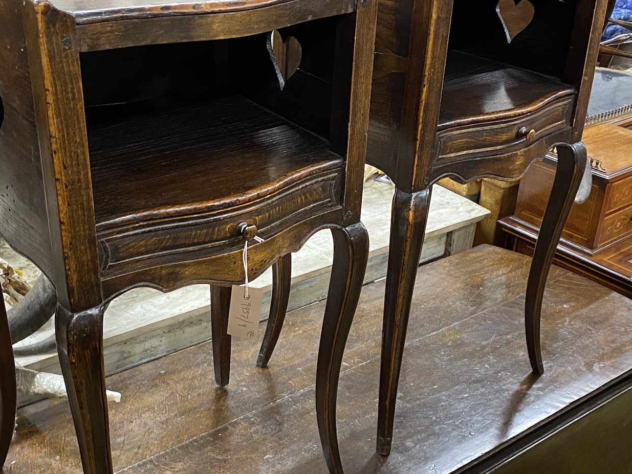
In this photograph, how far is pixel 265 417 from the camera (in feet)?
4.83

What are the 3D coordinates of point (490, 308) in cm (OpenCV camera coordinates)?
(40, 17, 187)

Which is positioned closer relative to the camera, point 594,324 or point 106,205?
point 106,205

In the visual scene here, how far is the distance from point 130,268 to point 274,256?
193 millimetres

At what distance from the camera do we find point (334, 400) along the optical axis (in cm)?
124

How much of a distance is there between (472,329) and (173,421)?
2.31 ft

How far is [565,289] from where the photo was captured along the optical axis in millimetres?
2000

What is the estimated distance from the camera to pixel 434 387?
1.59 m

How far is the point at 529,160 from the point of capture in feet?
4.40

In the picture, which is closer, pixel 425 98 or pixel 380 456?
pixel 425 98

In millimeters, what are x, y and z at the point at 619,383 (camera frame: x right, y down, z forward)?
(634, 306, 1685)

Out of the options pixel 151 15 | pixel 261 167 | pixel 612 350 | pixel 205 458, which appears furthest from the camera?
pixel 612 350

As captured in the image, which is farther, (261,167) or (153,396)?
(153,396)

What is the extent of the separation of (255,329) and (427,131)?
0.48 m

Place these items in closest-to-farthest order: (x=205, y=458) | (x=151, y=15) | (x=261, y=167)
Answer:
(x=151, y=15), (x=261, y=167), (x=205, y=458)

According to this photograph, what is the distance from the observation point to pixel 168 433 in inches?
55.9

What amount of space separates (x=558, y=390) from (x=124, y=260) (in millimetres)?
1032

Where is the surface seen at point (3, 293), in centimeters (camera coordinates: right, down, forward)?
(-56, 10, 142)

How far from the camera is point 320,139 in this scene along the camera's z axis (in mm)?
1117

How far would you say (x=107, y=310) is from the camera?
1.82 meters

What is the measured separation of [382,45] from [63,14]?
1.74ft

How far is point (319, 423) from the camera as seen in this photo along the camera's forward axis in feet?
4.13

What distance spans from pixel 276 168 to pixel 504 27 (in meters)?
0.74
